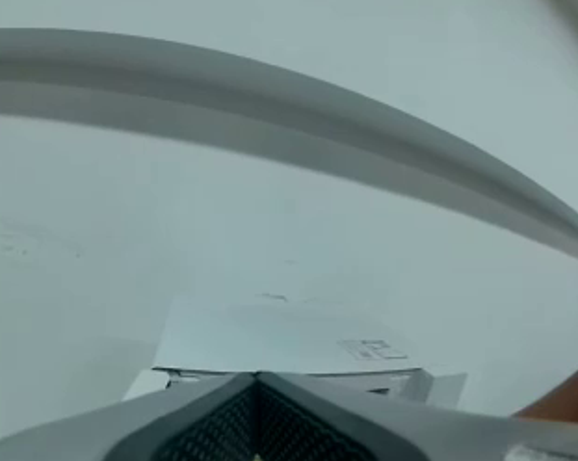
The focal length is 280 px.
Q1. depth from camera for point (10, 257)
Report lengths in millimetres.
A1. 479 mm

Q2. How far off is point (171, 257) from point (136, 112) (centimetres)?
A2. 36.0 cm

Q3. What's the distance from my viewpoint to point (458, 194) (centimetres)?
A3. 90.6 cm

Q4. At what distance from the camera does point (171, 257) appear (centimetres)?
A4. 61.7 cm

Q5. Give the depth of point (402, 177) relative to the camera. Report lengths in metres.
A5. 0.820 m

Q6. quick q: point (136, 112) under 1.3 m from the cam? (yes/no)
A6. yes

